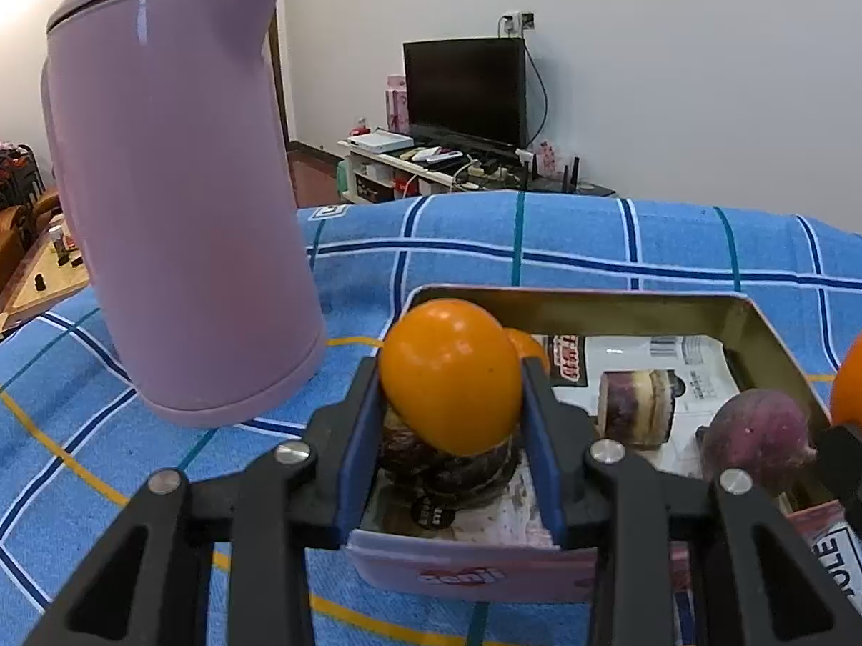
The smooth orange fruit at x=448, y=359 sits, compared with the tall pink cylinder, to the right in the photo.
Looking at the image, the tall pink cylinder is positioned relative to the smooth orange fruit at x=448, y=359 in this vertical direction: up.
